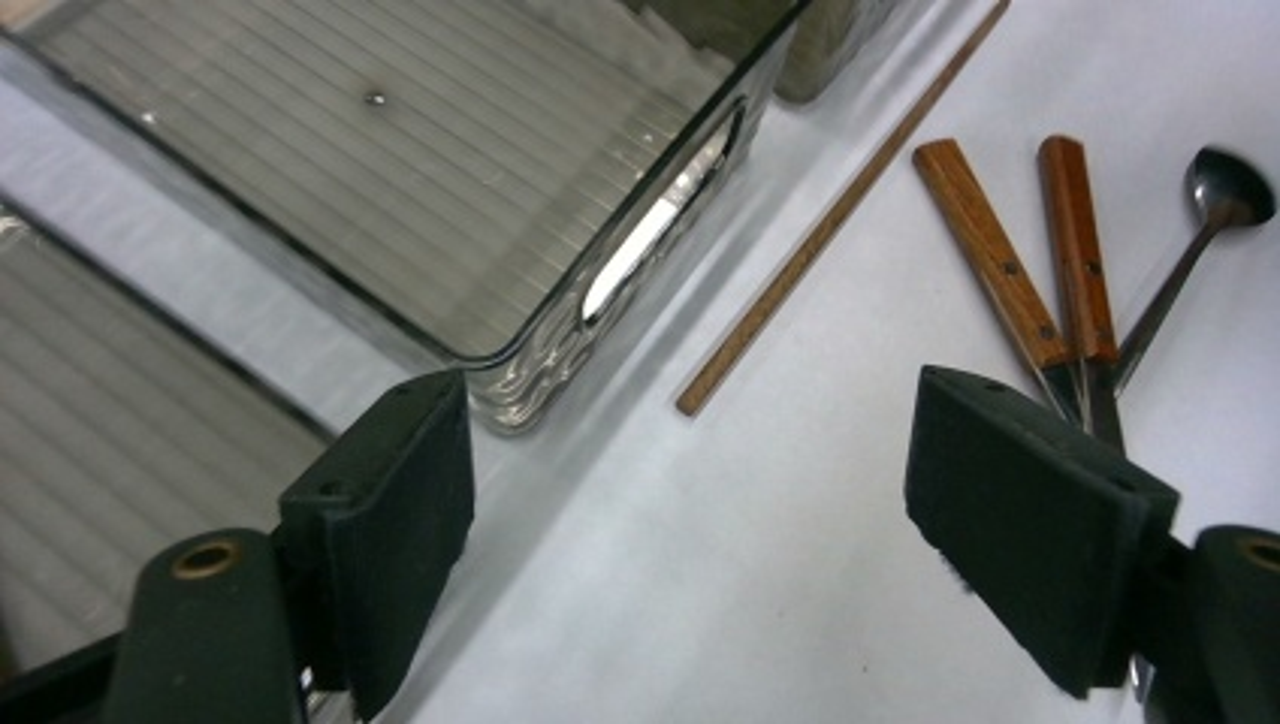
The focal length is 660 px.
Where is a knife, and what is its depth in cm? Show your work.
Location: (943, 170)
Edges: (929, 142), (1081, 420)
Apparent size = √((1081 - 929)² + (420 - 142)²) = 317 px
Real size ≈ 11.7 cm
Distance = focal length · real size / apparent size = 660 · 11.7 / 317 = 24.4 cm
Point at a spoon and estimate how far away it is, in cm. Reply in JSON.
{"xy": [1230, 188], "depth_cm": 26.4}
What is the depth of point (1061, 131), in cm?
27.5
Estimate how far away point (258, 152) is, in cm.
24.1
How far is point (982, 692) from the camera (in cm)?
19.9
